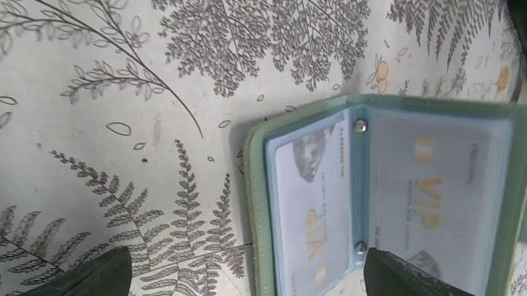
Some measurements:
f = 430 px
1. does the sage-green card holder @ <390, 172> fall within 0.2 m of gripper tips
Return a boolean.
true
2. From the wrist camera view, is the pale VIP card @ <311, 161> on the gripper's left side? Return a boolean.
false
3. How much further along its pointing direction must the tool tip go to reach the level of the pale VIP card @ <311, 161>? [metres]
about 0.059 m
